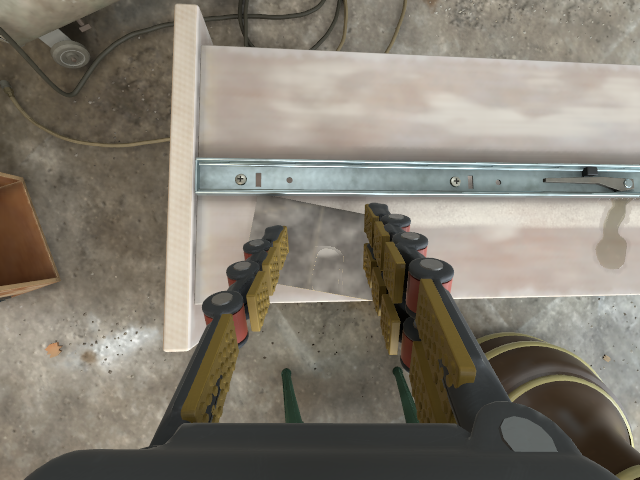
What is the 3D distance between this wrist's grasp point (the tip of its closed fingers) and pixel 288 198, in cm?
6.5

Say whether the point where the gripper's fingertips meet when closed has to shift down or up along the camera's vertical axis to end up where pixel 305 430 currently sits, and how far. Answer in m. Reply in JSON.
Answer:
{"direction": "down", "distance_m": 0.027}

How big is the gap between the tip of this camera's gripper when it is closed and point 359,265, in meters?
0.053

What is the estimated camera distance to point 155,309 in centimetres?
90.2

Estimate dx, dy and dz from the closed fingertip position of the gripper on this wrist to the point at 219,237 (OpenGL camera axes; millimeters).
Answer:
(-75, 8, -40)

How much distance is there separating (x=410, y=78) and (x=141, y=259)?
929mm

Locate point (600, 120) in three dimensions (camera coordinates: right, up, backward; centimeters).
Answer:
(23.0, 9.8, -24.1)

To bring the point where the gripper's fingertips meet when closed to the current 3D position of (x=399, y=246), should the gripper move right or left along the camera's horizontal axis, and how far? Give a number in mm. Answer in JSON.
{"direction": "right", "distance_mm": 29}

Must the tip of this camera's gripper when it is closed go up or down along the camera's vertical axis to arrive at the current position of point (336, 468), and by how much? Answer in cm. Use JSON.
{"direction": "down", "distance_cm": 2.6}

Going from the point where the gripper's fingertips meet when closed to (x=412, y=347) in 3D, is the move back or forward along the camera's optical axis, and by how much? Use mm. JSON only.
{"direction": "back", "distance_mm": 62}

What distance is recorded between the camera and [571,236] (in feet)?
0.756

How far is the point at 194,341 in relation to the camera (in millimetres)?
204

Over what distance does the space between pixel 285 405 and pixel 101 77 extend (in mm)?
1103

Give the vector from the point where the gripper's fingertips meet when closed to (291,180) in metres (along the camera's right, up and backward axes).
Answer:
(-0.024, 0.051, -0.048)

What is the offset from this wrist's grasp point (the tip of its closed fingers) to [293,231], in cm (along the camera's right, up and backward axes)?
(-2.2, 1.3, -4.4)

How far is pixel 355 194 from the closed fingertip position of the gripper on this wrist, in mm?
63

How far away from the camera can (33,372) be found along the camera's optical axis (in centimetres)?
87.4

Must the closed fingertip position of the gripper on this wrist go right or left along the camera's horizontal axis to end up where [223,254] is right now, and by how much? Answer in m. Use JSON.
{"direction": "left", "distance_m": 0.071}

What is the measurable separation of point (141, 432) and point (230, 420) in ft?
0.876

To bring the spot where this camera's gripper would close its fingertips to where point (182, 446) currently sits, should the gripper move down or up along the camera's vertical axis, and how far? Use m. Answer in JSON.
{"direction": "down", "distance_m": 0.028}
